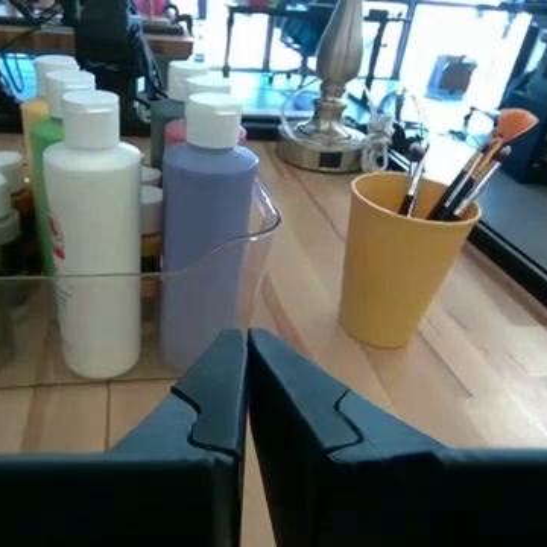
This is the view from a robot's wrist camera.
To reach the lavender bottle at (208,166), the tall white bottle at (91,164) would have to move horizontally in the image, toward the right.
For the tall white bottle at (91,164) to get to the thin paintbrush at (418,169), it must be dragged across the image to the right.
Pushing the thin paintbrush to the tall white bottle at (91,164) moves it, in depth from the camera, closer
